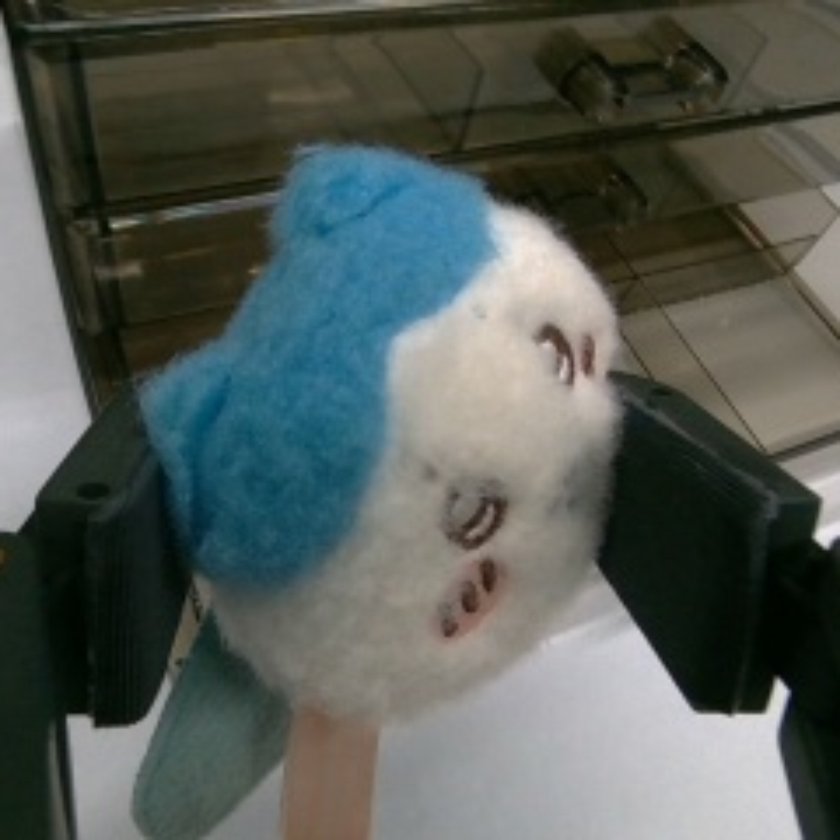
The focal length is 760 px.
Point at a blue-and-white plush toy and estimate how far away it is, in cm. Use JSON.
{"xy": [397, 428], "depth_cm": 6.9}
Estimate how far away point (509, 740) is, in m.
0.16
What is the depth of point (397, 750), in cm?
15.6
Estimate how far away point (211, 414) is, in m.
0.07
